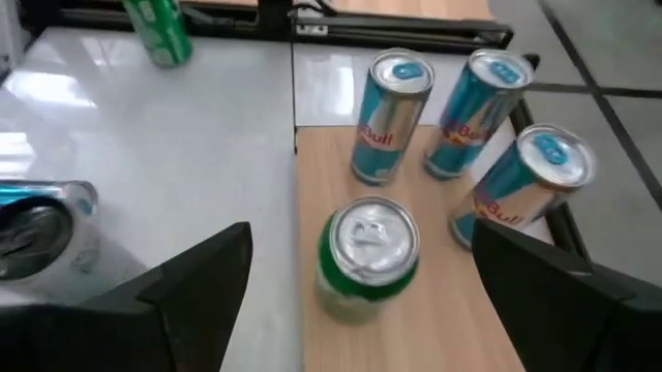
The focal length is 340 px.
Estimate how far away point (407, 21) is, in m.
0.574
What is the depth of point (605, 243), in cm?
128.2
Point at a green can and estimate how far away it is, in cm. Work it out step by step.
Pixel: (169, 41)
Opposite edges: (140, 37), (181, 21)
Apparent span = sqrt((181 - 140)^2 + (37 - 21)^2) = 44 px
True span: about 5.9 cm
Depth = focal length * true span / apparent span = 340 * 5.9 / 44 = 45.6 cm
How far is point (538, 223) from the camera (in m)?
0.399
